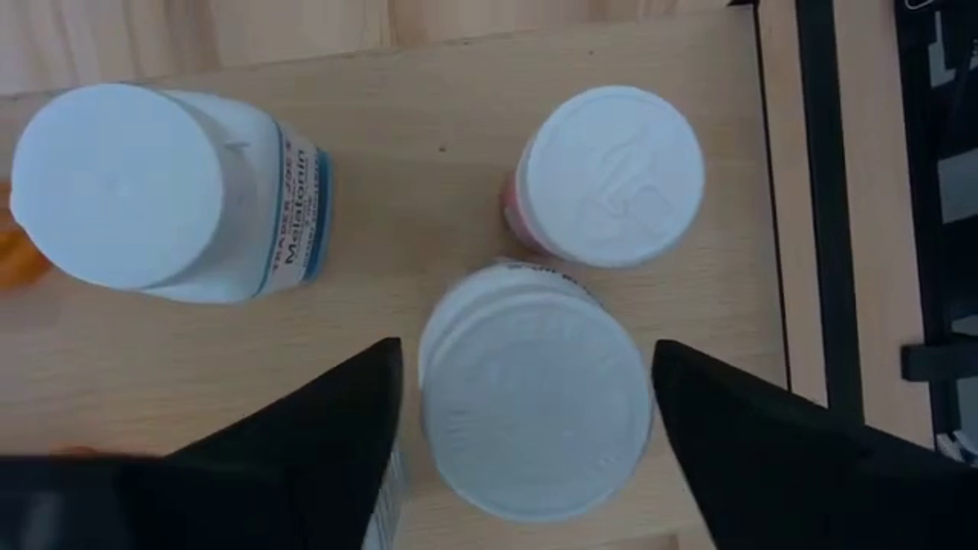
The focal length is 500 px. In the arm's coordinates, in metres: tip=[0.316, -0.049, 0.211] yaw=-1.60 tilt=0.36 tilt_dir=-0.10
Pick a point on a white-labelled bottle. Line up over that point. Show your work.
White-labelled bottle: at (153, 193)
Spot straight below the gripper: (537, 365)
Gap right in the image ≈ -0.079 m
Gap up in the image ≈ 0.037 m
Image right, in the arm's axes = (cos(yaw), sin(yaw)) = (cos(-1.60), sin(-1.60)) = (-0.029, -1.000)
Image up, in the arm's axes = (-sin(yaw), cos(yaw)) = (1.000, -0.029)
Move = gap right × image right + gap up × image up = -0.079 × (-0.029, -1.000) + 0.037 × (1.000, -0.029) = (0.039, 0.078) m
Target = tip + move = (0.316, -0.049) + (0.039, 0.078) = (0.355, 0.029) m
Length of the move = √(0.039² + 0.078²) = 0.087 m
Already lined up (within 0.02 m)? 0.087 ≥ 0.02, so no
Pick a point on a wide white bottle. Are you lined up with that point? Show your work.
Wide white bottle: at (534, 388)
Spot straight below the gripper: (537, 365)
Gap right in the image ≈ -0.003 m
Gap up in the image ≈ -0.001 m
Image right, in the arm's axes = (cos(yaw), sin(yaw)) = (cos(-1.60), sin(-1.60)) = (-0.029, -1.000)
Image up, in the arm's axes = (-sin(yaw), cos(yaw)) = (1.000, -0.029)
Move = gap right × image right + gap up × image up = -0.003 × (-0.029, -1.000) + (-0.001) × (1.000, -0.029) = (-0.001, 0.003) m
Target = tip + move = (0.316, -0.049) + (-0.001, 0.003) = (0.315, -0.046) m
Length of the move = √((-0.001)² + 0.003²) = 0.003 m
Lined up (within 0.02 m)? 0.003 < 0.02, so yes
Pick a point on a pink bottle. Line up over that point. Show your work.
Pink bottle: at (613, 174)
Spot straight below the gripper: (537, 365)
Gap right in the image ≈ 0.018 m
Gap up in the image ≈ 0.044 m
Image right, in the arm's axes = (cos(yaw), sin(yaw)) = (cos(-1.60), sin(-1.60)) = (-0.029, -1.000)
Image up, in the arm's axes = (-sin(yaw), cos(yaw)) = (1.000, -0.029)
Move = gap right × image right + gap up × image up = 0.018 × (-0.029, -1.000) + 0.044 × (1.000, -0.029) = (0.043, -0.019) m
Target = tip + move = (0.316, -0.049) + (0.043, -0.019) = (0.359, -0.068) m
Length of the move = √(0.043² + (-0.019)²) = 0.047 m
Already lined up (within 0.02 m)? 0.047 ≥ 0.02, so no
